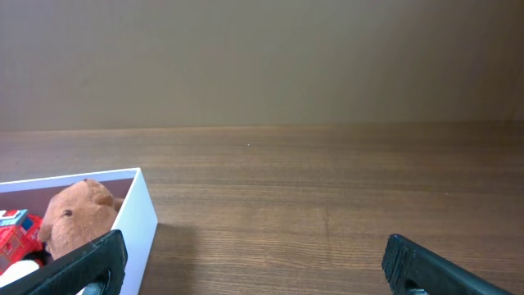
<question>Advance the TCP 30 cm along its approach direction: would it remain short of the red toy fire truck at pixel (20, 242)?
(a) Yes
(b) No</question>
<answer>b</answer>
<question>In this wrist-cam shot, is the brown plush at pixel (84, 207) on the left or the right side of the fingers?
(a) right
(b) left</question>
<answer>b</answer>
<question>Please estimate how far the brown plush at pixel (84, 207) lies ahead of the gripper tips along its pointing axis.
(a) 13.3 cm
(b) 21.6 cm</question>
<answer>a</answer>
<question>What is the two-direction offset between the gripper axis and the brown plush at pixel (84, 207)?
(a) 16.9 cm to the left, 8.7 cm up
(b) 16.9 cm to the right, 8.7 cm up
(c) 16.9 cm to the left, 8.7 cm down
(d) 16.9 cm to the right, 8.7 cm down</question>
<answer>c</answer>
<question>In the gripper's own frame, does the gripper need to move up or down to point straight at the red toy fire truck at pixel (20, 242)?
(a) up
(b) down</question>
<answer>b</answer>
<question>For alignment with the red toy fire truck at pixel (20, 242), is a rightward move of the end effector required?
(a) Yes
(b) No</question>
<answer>b</answer>
